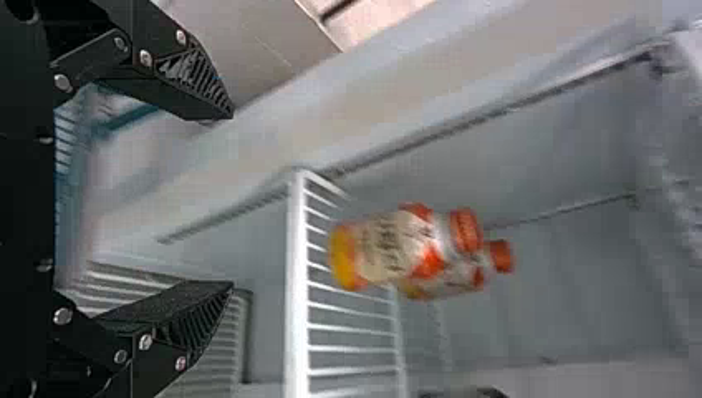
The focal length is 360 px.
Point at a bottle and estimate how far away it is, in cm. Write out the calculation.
Position in the image: (393, 246)
Edge pixels: (330, 255), (480, 231)
Size in pixels = sqrt((480 - 330)^2 + (255 - 231)^2) = 152 px
Actual size ≈ 12.9 cm
Depth = focal length * actual size / size in pixels = 360 * 12.9 / 152 = 30.6 cm
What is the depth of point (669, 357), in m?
0.406
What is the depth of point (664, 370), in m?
0.400
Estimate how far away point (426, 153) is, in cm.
34.3
